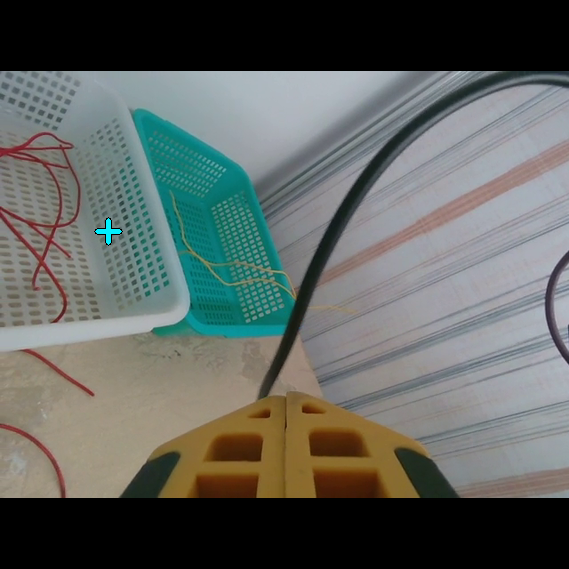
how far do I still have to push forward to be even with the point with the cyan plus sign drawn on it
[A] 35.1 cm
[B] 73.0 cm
A
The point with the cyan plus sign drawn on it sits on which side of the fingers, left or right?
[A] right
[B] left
B
